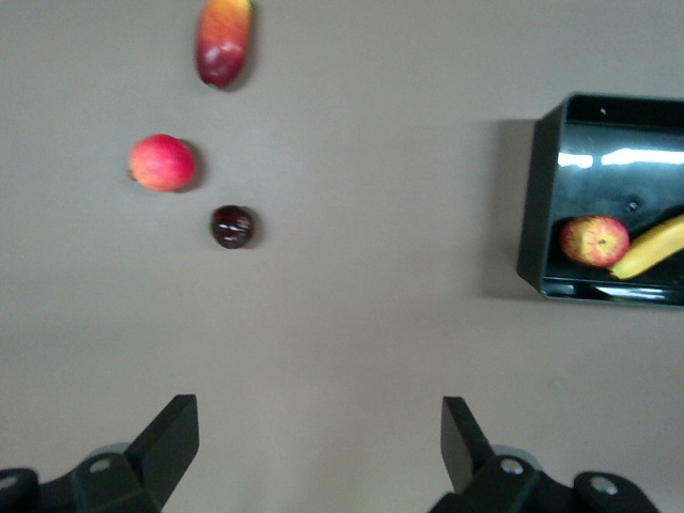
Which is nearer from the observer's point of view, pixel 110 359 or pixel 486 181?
pixel 486 181

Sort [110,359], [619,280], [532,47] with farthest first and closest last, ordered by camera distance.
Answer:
[110,359], [619,280], [532,47]

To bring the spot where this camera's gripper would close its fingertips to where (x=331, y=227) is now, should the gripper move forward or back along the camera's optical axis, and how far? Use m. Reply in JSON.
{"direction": "forward", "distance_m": 0.432}

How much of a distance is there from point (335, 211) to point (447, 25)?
293 millimetres

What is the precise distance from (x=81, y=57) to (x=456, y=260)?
60.3cm

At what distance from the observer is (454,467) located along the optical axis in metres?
0.131

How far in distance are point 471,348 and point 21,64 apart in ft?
2.500

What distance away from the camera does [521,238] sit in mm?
589

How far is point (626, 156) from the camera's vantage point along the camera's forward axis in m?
0.568

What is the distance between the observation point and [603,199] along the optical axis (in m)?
0.576

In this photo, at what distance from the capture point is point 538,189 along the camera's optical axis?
1.753 feet

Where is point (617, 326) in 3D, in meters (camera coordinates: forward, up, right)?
(0.603, -0.096, 0.399)

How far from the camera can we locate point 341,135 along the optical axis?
57.8cm

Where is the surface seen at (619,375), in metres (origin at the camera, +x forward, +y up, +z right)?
(0.612, -0.171, 0.409)

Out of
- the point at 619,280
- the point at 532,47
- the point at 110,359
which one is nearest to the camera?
the point at 532,47

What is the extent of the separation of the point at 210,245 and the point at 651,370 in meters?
0.679

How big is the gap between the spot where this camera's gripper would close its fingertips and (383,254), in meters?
0.446

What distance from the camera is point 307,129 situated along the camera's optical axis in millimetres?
579

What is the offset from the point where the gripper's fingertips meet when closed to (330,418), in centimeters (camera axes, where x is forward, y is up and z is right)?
(47.4, -18.1, -1.2)

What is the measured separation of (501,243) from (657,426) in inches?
14.68

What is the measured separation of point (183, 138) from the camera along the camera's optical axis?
58.7 centimetres

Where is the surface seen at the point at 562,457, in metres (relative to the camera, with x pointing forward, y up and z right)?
(0.633, -0.304, 0.335)

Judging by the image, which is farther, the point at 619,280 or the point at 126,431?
the point at 126,431

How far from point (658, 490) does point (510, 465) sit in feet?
2.472

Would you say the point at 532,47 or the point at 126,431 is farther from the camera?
the point at 126,431

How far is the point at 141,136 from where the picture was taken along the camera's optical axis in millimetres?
588

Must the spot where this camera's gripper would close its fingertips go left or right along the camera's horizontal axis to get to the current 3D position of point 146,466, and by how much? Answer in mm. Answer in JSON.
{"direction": "left", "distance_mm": 45}
